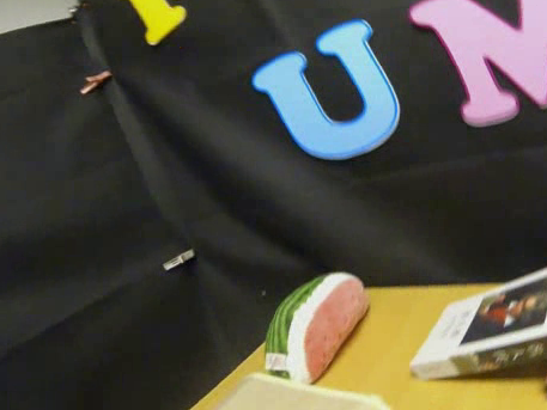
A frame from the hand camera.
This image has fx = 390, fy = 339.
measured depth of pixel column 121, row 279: 1054 millimeters.
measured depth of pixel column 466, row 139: 698 millimeters.
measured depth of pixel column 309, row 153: 919 millimeters.
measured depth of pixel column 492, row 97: 636 millimeters.
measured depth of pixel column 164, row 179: 1190 millimeters.
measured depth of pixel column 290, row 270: 1062 millimeters.
